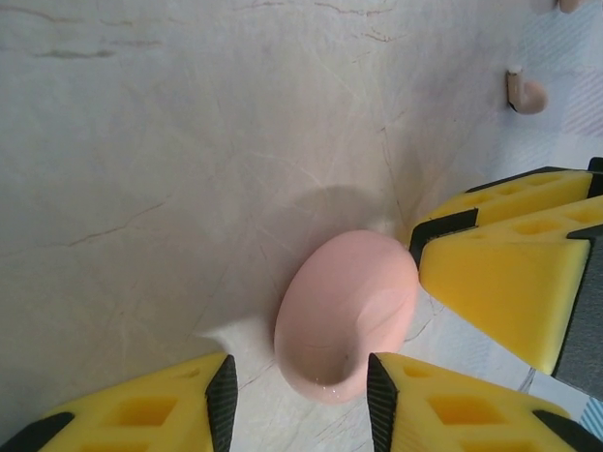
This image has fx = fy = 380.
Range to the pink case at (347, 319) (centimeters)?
Approximately 9.0 cm.
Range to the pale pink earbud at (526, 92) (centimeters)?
Approximately 17.5 cm.
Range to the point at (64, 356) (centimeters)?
Approximately 6.3 cm.
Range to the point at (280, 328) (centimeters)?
Approximately 9.6 cm.
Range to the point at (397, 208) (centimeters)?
Approximately 13.1 cm.
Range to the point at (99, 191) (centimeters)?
Approximately 6.0 cm.
